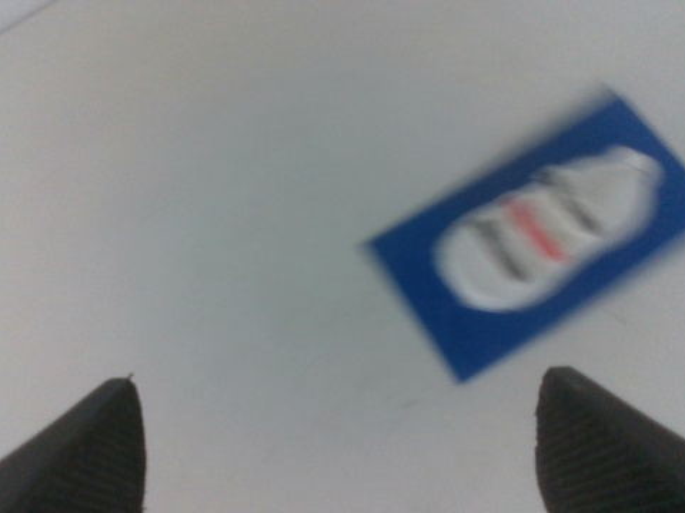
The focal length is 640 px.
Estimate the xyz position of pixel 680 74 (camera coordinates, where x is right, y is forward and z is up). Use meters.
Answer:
(0.199, 0.390, 0.108)

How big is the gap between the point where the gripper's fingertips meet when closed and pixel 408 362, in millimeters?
237

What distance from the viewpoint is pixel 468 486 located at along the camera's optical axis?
32.6cm

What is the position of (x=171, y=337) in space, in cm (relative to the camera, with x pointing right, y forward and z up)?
(-9.9, 37.3, -4.7)

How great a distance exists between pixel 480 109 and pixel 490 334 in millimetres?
145

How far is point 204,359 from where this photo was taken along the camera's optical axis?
366mm

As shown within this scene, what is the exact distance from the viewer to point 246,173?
40.6 cm

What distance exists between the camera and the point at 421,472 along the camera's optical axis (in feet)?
1.086

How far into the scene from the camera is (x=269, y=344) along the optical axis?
36.6 cm

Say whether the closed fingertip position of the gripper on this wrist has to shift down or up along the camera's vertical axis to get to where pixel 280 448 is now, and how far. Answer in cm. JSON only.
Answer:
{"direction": "down", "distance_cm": 7.4}

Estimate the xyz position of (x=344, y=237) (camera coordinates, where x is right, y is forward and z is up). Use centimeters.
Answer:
(0.1, 38.5, 1.2)

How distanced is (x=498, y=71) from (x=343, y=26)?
108 mm

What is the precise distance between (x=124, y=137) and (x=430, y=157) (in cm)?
19.8

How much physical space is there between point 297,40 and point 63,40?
0.538ft

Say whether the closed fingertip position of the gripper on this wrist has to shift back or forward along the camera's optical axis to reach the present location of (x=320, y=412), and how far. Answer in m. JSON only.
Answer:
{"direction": "forward", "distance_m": 0.230}

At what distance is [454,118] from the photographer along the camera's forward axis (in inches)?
15.92

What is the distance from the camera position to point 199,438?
35.1 cm

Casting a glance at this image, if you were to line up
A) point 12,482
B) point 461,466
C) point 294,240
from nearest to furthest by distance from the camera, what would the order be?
point 12,482 < point 461,466 < point 294,240

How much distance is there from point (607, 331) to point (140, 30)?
355 millimetres

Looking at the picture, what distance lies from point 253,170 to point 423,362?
16.0 cm

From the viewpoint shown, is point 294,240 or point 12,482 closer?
point 12,482

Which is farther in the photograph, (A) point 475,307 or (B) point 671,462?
(A) point 475,307

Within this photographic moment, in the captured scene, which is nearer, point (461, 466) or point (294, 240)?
point (461, 466)

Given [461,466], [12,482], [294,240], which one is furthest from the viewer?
[294,240]

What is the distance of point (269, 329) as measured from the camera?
14.52 inches

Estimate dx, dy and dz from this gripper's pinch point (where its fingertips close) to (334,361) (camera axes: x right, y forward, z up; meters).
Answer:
(-0.005, 0.239, -0.029)

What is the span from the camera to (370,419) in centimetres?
34.3
